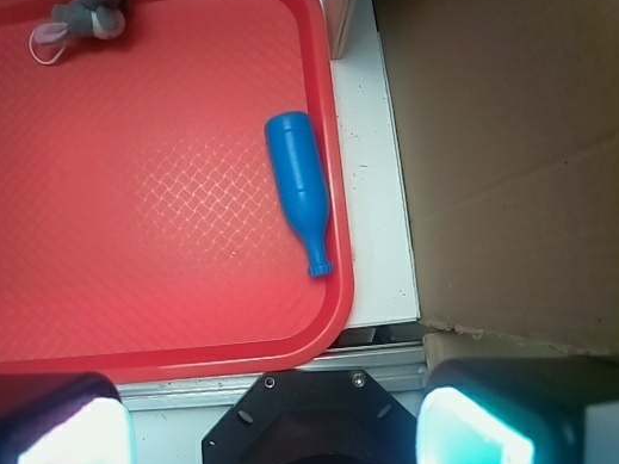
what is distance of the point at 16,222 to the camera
about 26.6 cm

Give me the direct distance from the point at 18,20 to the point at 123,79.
about 10.6 cm

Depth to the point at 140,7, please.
about 29.6 cm

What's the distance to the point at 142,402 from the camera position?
about 26.6 cm

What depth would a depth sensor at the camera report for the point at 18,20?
about 28.3 cm

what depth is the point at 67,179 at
about 27.4 cm

